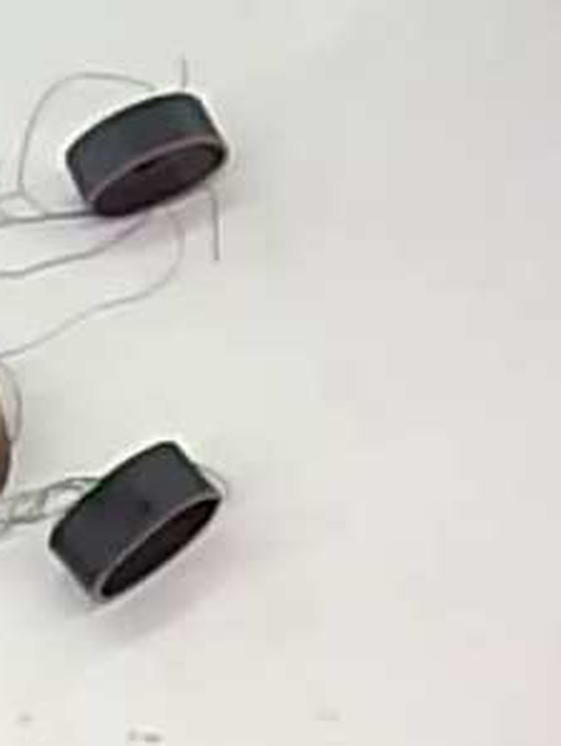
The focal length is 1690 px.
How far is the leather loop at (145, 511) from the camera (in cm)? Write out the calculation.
Edges: (70, 574), (198, 465)
Real size ≈ 3.8 cm
Apparent size = √((198 − 70)² + (574 − 465)²) = 168 px
Depth = focal length × real size ÷ apparent size = 1690 × 3.8 ÷ 168 = 38.2 cm
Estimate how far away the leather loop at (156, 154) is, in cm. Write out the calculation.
Edges: (75, 189), (214, 119)
Real size ≈ 4.1 cm
Apparent size = √((214 − 75)² + (189 − 119)²) = 156 px
Depth = focal length × real size ÷ apparent size = 1690 × 4.1 ÷ 156 = 44.4 cm
